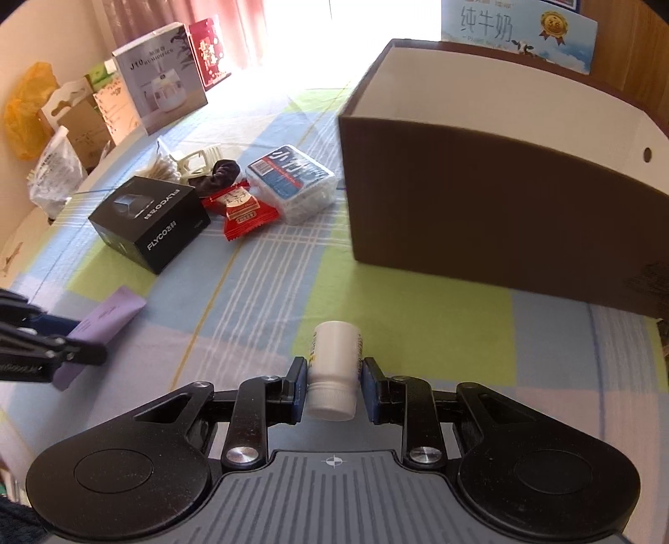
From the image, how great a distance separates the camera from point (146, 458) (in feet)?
0.162

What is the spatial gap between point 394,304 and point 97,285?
295 mm

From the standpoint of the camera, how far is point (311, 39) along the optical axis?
1.234 metres

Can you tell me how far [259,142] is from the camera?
36.8cm

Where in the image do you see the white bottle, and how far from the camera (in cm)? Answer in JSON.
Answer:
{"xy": [335, 364], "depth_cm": 12.9}

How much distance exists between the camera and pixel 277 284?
23.6 cm

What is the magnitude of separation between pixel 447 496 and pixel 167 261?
285mm

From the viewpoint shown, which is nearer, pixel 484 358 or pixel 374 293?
pixel 484 358

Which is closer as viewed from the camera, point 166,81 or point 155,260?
point 155,260

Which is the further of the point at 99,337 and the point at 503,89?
the point at 503,89

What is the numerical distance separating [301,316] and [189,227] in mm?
147

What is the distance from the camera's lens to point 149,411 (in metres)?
0.070

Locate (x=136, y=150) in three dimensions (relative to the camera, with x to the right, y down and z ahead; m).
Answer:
(-0.352, -0.249, 0.436)

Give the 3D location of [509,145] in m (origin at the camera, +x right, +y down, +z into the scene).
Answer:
(0.084, -0.069, 0.121)

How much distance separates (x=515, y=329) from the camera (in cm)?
19.1

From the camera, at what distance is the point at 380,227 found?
19.8cm

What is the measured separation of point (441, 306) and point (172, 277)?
0.734ft

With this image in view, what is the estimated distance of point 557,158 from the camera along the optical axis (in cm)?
11.4
